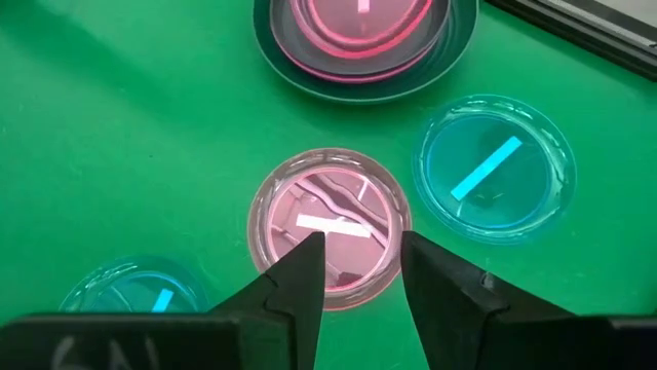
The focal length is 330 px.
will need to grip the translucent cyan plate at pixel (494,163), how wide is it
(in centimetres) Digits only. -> 15.7
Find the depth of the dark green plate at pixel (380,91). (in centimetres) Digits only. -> 35.0
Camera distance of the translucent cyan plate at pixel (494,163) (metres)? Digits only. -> 0.345
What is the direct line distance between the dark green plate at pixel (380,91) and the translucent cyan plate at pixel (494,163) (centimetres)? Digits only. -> 14.1
